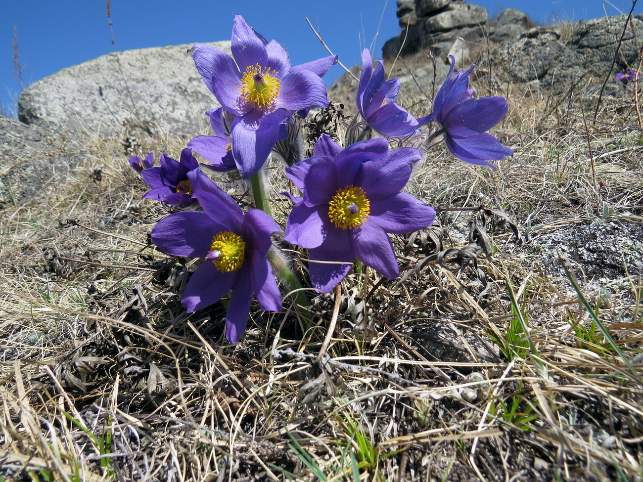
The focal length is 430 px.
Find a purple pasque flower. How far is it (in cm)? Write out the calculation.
Pixel: (222, 254)
Edge pixels: (188, 173), (247, 323)
Apparent size = √((247 − 188)² + (323 − 173)²) = 161 px
Real size ≈ 6.1 cm
Distance from the camera = focal length × real size / apparent size = 430 × 6.1 / 161 = 16.3 cm
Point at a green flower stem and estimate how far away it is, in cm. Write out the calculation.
Pixel: (278, 254)
Edge pixels: (252, 175), (306, 329)
Apparent size = √((306 − 252)² + (329 − 175)²) = 163 px
Real size ≈ 6.7 cm
Distance from the camera = focal length × real size / apparent size = 430 × 6.7 / 163 = 17.7 cm
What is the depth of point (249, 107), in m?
0.173
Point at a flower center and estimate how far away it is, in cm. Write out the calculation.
Pixel: (349, 207)
Edge pixels: (340, 227), (358, 187)
Apparent size = √((358 − 340)² + (227 − 187)²) = 44 px
Real size ≈ 1.7 cm
Distance from the camera = focal length × real size / apparent size = 430 × 1.7 / 44 = 16.6 cm
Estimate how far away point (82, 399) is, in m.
0.183
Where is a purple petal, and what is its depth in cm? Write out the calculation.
Pixel: (239, 306)
Edge pixels: (233, 343), (246, 269)
Apparent size = √((246 − 233)² + (343 − 269)²) = 75 px
Real size ≈ 2.8 cm
Distance from the camera = focal length × real size / apparent size = 430 × 2.8 / 75 = 16.1 cm
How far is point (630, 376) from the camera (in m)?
0.138
